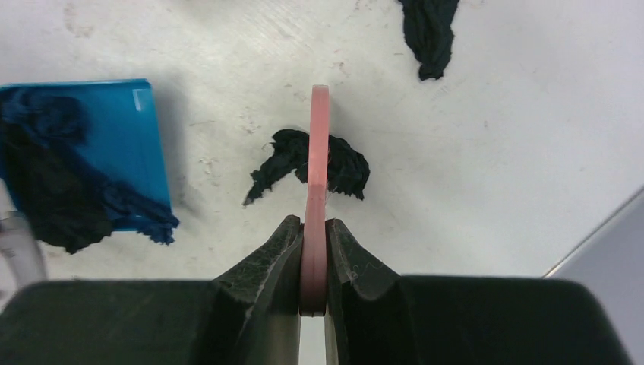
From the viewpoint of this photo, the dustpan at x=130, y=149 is 0.252 m away.
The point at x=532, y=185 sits 0.329 m from the camera.
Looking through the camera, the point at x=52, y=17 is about 0.256 m away.
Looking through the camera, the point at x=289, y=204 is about 0.319 m away.
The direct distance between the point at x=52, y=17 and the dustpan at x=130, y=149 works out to 0.122 m.
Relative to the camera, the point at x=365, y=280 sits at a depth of 0.075 m.
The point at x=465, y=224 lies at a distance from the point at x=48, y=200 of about 0.370 m.
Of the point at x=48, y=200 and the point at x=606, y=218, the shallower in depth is the point at x=48, y=200.
